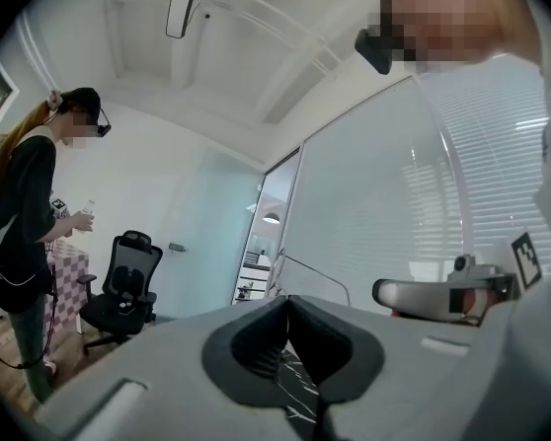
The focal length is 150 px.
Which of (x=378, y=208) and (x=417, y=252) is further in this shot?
(x=378, y=208)

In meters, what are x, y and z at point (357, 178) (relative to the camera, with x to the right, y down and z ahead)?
(0.458, -0.244, 0.750)

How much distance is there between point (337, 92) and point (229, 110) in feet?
5.617

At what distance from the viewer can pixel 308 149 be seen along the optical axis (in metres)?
1.300

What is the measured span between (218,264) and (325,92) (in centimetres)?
252.5

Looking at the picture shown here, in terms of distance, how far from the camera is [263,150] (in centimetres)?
232.5

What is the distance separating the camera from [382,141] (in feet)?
2.160

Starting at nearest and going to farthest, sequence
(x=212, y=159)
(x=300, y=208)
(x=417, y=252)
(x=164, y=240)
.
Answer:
(x=417, y=252)
(x=300, y=208)
(x=164, y=240)
(x=212, y=159)

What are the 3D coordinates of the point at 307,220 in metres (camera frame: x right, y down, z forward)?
(0.220, -0.001, 1.006)

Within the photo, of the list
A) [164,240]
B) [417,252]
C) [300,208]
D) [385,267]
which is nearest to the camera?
[417,252]

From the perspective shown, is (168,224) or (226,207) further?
(226,207)

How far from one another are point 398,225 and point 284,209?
907 millimetres

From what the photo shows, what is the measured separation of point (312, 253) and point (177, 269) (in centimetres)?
161.7

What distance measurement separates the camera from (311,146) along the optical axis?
4.182ft

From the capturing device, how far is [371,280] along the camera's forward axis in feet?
1.720

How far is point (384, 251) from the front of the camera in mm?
519

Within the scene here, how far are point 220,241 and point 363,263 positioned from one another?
5.548 ft

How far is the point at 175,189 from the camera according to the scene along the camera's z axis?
165.6 centimetres

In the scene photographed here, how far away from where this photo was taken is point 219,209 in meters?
1.895

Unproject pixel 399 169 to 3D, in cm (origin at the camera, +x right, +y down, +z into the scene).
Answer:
(57.4, -25.0, 54.9)

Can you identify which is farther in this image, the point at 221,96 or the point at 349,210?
the point at 221,96

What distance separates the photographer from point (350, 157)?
2.754 feet

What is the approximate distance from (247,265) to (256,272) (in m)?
0.185
